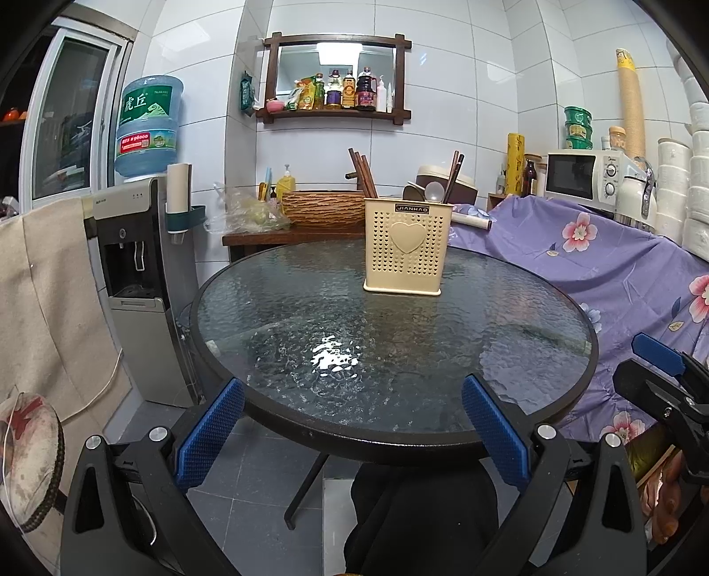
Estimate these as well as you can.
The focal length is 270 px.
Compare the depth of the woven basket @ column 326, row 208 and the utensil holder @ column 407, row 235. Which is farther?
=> woven basket
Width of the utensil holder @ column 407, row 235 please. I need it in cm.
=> 13
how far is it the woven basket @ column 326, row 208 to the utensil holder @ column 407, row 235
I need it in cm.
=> 60
